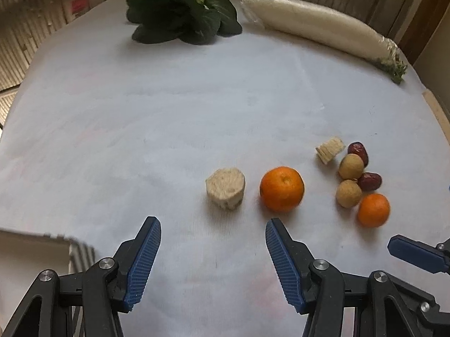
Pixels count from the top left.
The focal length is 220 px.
What width must the gripper clear to close on the pale root chunk at 225,188 (metres)?

0.026 m

How much distance separates the camera from the pale root chunk at 225,188 (metres)?

0.146 m

Which one is less deep in the scene, the long wrapped white radish at 317,28 or the small pale chunk at 330,150?

The small pale chunk

